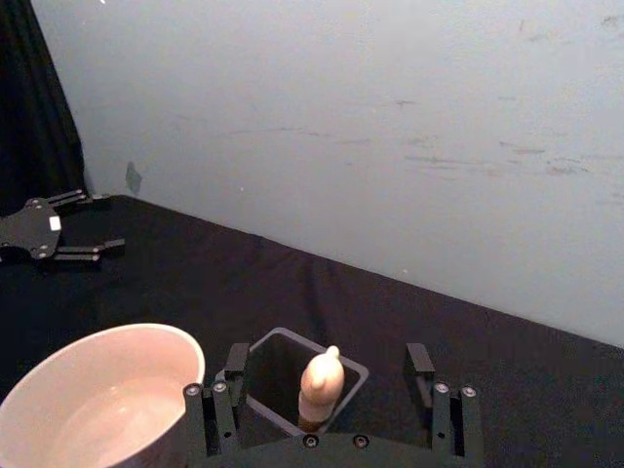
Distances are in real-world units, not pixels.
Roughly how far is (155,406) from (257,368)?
0.148 meters

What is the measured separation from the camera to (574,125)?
330 mm

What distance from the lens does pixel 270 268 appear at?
0.529 meters

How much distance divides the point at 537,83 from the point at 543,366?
0.254 metres

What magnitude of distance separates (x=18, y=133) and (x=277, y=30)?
2.353 feet

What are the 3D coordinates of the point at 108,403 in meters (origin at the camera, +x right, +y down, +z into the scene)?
(-0.164, 0.138, 0.311)

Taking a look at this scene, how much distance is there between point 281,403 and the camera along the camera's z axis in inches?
9.44

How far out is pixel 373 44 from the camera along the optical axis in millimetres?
408

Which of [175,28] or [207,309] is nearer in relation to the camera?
[207,309]

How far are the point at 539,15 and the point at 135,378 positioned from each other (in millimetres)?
457

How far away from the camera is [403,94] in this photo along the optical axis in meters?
0.410

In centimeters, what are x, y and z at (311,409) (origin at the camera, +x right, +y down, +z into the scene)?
(0.1, 7.3, 15.8)

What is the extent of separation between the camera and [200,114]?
616 millimetres

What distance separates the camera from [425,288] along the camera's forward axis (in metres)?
0.483

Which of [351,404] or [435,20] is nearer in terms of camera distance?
[351,404]

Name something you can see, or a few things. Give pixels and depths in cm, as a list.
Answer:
- small stirring spoon (321, 384): 14.8 cm

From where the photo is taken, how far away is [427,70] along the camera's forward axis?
0.386 m

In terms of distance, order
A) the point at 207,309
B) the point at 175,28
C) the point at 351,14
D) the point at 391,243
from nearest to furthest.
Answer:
the point at 351,14
the point at 207,309
the point at 391,243
the point at 175,28
